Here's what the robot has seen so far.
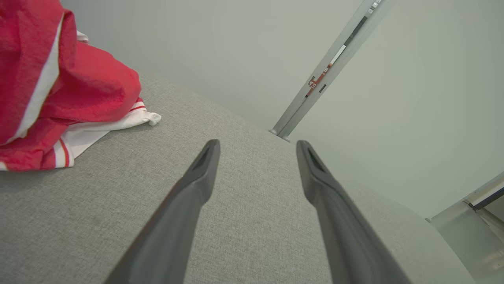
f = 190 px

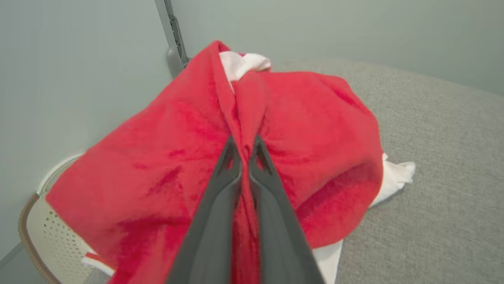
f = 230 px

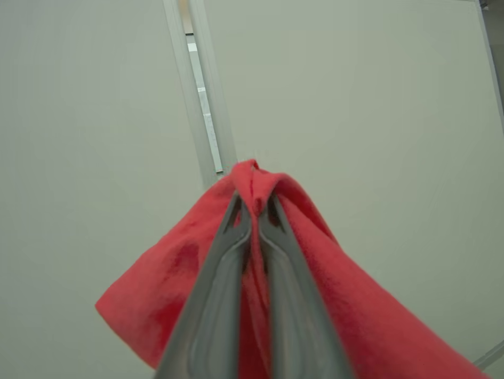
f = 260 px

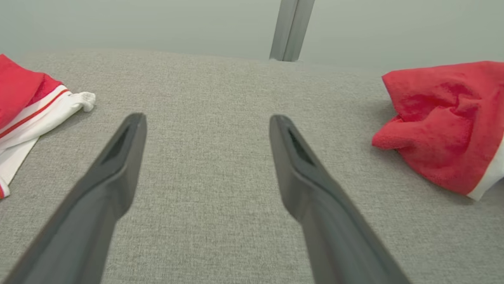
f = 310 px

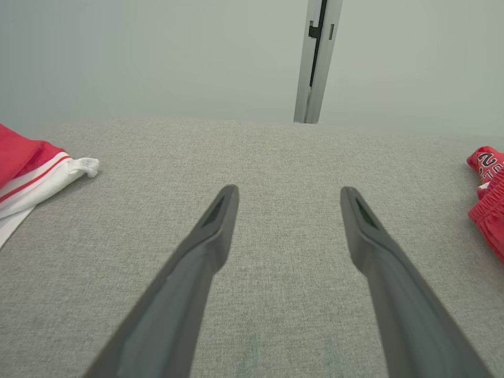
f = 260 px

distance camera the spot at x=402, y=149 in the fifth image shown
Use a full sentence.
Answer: As far as I can tell, the spot at x=402, y=149 in the fifth image shown is 35 cm from the camera.
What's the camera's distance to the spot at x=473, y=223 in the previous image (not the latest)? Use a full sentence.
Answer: The spot at x=473, y=223 in the previous image (not the latest) lies at roughly 27 cm from the camera.
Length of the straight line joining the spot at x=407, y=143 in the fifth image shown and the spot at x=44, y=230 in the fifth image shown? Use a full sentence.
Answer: The segment joining the spot at x=407, y=143 in the fifth image shown and the spot at x=44, y=230 in the fifth image shown has a length of 46 cm.
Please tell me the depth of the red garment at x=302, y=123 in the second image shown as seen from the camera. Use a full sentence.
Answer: The red garment at x=302, y=123 in the second image shown sits 14 cm from the camera.
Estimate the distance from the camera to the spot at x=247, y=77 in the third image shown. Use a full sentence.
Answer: The depth of the spot at x=247, y=77 in the third image shown is 56 cm.
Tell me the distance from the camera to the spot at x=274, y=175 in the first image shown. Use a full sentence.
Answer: The z-distance from the camera to the spot at x=274, y=175 in the first image shown is 34 cm.
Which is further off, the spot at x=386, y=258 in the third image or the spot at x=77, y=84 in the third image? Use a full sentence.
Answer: Ranking the spot at x=386, y=258 in the third image and the spot at x=77, y=84 in the third image by depth, the farther comes out as the spot at x=386, y=258 in the third image.
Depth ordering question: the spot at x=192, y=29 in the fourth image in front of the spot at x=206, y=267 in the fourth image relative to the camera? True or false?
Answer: False
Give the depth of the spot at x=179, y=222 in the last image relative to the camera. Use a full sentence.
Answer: Looking through the camera, the spot at x=179, y=222 in the last image is about 23 cm away.
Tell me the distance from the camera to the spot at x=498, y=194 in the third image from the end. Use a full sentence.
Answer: The spot at x=498, y=194 in the third image from the end has a depth from the camera of 74 cm.
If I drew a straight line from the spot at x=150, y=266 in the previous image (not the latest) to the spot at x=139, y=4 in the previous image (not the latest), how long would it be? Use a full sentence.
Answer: The vector from the spot at x=150, y=266 in the previous image (not the latest) to the spot at x=139, y=4 in the previous image (not the latest) has a length of 63 cm.
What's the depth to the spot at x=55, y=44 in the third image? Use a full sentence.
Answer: The distance from the camera to the spot at x=55, y=44 in the third image is 46 cm.
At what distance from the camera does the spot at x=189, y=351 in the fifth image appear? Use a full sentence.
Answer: As far as I can tell, the spot at x=189, y=351 in the fifth image is 7 cm from the camera.
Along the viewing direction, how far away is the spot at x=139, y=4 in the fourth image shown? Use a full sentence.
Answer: The z-distance from the camera to the spot at x=139, y=4 in the fourth image shown is 65 cm.
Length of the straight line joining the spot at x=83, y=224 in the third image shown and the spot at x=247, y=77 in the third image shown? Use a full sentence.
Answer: The distance of the spot at x=83, y=224 in the third image shown from the spot at x=247, y=77 in the third image shown is about 45 cm.
